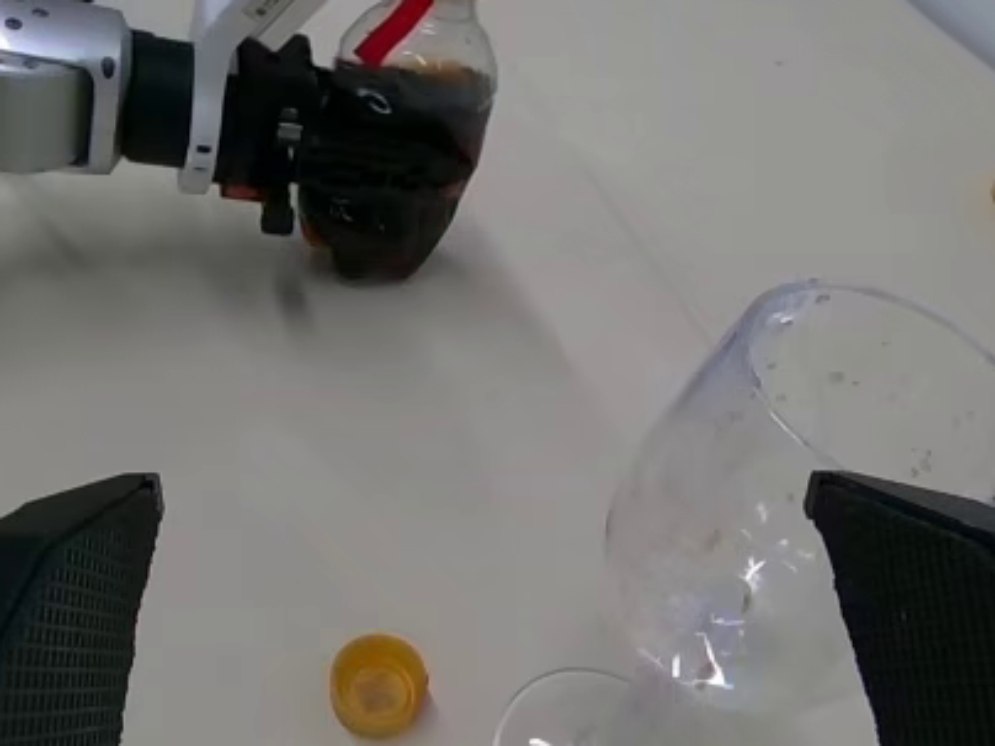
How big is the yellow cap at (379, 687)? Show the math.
Real size ≈ 3.2 cm
Endpoints: (379, 633), (379, 737)
Size in pixels = 737 − 633 = 104 px
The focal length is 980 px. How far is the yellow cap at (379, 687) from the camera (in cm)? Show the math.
Distance = focal length × real size / size in pixels = 980 × 3.2 / 104 = 30.2 cm
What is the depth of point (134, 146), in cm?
37.7
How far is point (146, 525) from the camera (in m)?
0.099
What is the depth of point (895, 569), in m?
0.088
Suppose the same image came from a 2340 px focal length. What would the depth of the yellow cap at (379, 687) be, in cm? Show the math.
Distance = focal length × real size / size in pixels = 2340 × 3.2 / 104 = 72.0 cm
